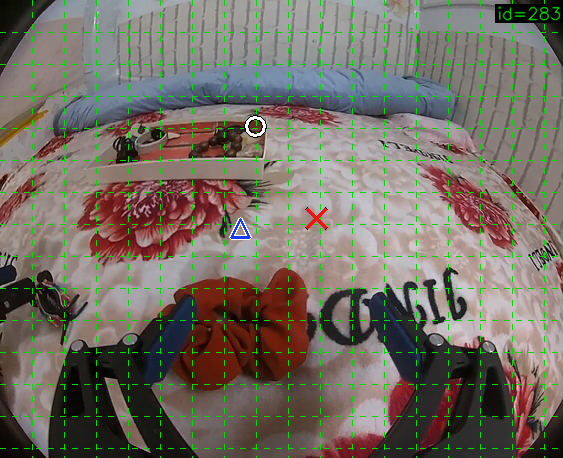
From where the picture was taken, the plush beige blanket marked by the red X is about 24.1 centimetres away.
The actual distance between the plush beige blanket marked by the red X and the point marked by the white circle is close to 33.1 centimetres.
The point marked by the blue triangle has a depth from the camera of 22.7 centimetres.
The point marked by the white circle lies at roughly 45.9 centimetres from the camera.
